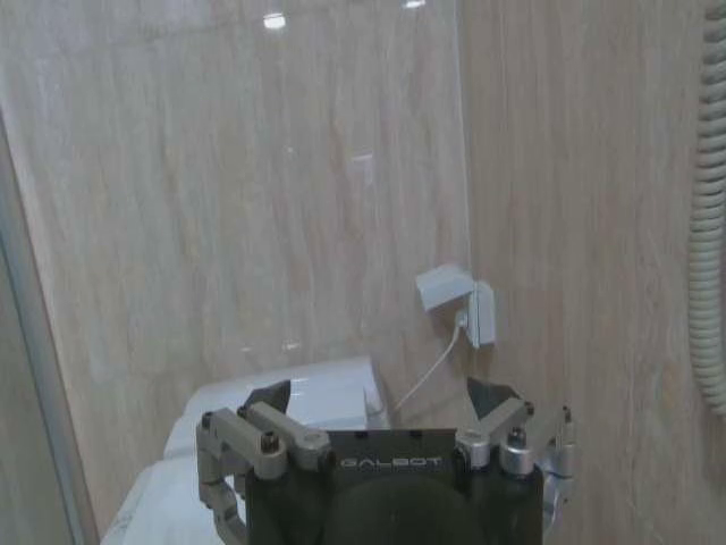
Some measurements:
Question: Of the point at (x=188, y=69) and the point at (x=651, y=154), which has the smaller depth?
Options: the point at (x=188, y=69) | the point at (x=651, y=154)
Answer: the point at (x=651, y=154)

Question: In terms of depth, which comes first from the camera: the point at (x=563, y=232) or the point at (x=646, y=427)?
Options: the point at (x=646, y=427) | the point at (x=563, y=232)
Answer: the point at (x=646, y=427)

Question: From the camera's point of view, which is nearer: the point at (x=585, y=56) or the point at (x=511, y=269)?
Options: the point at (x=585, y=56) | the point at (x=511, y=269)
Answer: the point at (x=585, y=56)

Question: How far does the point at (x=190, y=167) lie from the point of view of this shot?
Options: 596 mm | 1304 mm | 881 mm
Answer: 881 mm

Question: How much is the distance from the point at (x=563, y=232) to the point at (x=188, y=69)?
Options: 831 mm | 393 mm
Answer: 831 mm

